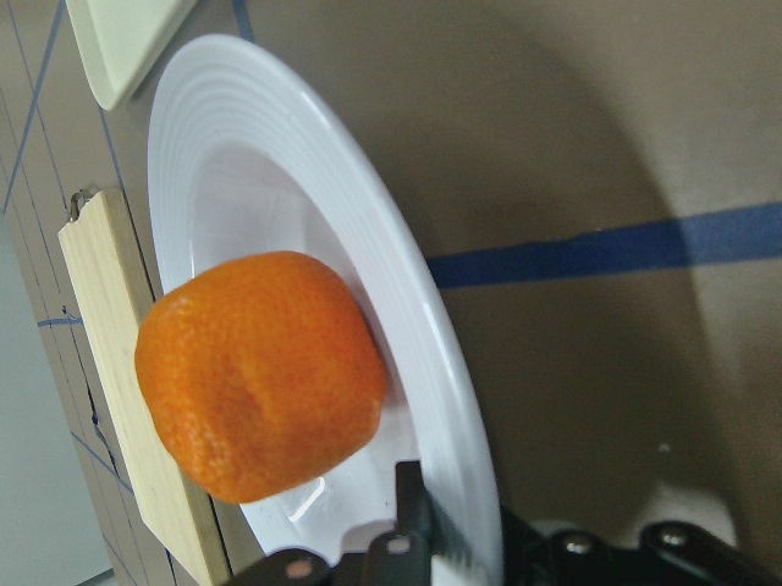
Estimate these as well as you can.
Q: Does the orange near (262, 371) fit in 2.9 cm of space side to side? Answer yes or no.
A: no
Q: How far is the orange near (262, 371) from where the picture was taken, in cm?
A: 14.7 cm
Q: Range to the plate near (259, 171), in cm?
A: 18.8 cm
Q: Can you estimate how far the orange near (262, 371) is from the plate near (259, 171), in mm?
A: 74 mm
